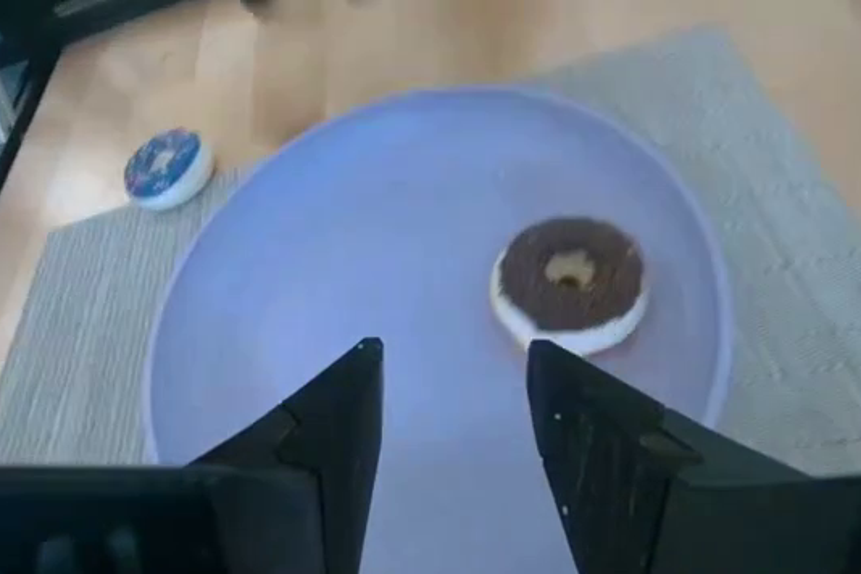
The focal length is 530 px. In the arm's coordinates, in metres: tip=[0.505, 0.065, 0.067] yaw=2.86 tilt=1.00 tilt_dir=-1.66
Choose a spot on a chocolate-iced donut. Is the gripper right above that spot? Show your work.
Chocolate-iced donut: pixel (566, 279)
Where the gripper would land: (507, 472)
Error right in the picture ≈ 0.029 m
Error up in the picture ≈ 0.056 m
Picture right, in the arm's axes = (cos(yaw), sin(yaw)) = (cos(2.86), sin(2.86)) = (-0.961, 0.278)
Picture up, in the arm's axes = (-sin(yaw), cos(yaw)) = (-0.278, -0.961)
Move = error right * picture right + error up * picture up = 0.029 * (-0.961, 0.278) + 0.056 * (-0.278, -0.961) = (-0.043, -0.046) m
Target = tip + move = (0.505, 0.065) + (-0.043, -0.046) = (0.462, 0.019) m
Distance to move = sqrt((-0.043)^2 + (-0.046)^2) = 0.063 m
Lined up (within 0.02 m)? 0.063 >= 0.02, so no
